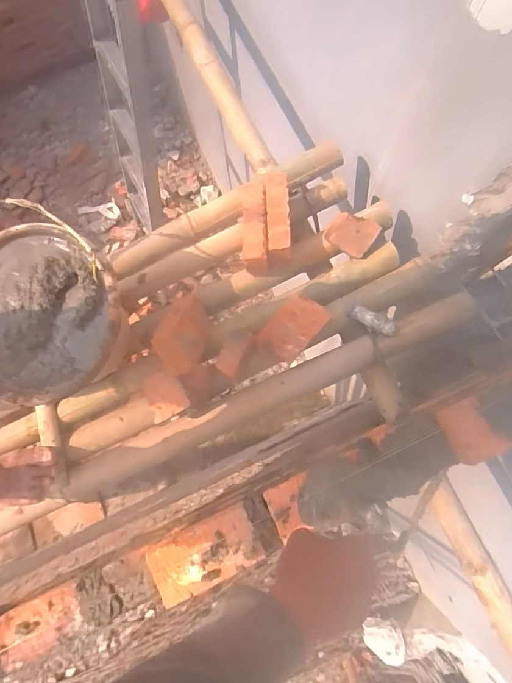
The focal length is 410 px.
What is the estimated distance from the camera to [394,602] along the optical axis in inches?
86.40

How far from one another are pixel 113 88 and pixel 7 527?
155.0 cm

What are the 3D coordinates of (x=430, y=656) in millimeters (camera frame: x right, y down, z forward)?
(901, 1623, 2108)

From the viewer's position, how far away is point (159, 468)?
8.860 ft

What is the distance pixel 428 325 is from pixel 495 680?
1.856m

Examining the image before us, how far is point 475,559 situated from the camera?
68.8 cm

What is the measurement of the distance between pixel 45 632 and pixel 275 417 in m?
2.011

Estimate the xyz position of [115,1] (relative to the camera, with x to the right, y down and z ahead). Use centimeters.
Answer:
(-36.8, -89.0, 107.0)

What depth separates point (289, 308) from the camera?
734 mm

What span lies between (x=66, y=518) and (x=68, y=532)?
3.36 inches

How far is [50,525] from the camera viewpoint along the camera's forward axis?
8.040 feet

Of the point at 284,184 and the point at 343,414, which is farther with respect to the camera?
the point at 343,414

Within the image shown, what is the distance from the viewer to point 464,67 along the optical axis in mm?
569

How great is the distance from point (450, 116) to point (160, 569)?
31.83 inches

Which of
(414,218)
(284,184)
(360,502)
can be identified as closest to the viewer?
(360,502)

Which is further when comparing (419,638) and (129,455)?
(419,638)

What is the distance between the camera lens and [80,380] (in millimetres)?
589

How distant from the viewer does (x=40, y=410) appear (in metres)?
0.761

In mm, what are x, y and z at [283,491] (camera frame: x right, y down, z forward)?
(41, 220, 599)

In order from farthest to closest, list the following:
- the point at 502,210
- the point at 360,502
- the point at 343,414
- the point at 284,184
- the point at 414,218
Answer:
1. the point at 343,414
2. the point at 414,218
3. the point at 284,184
4. the point at 502,210
5. the point at 360,502

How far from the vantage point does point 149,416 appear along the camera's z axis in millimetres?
773

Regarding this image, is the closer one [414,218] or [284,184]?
[284,184]

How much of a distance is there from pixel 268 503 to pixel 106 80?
168.3 centimetres
